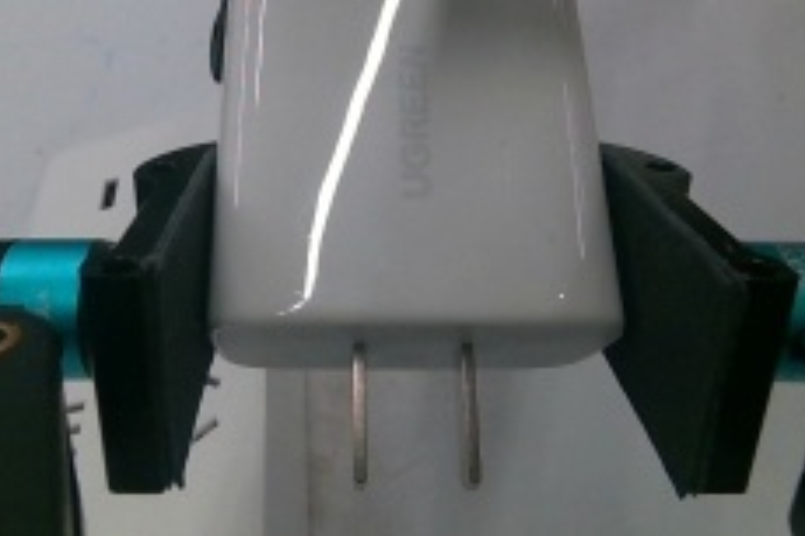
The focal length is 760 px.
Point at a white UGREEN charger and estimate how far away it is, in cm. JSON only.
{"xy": [411, 232], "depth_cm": 7.9}
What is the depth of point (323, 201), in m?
0.081
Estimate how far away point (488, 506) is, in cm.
18.3
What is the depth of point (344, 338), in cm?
7.8
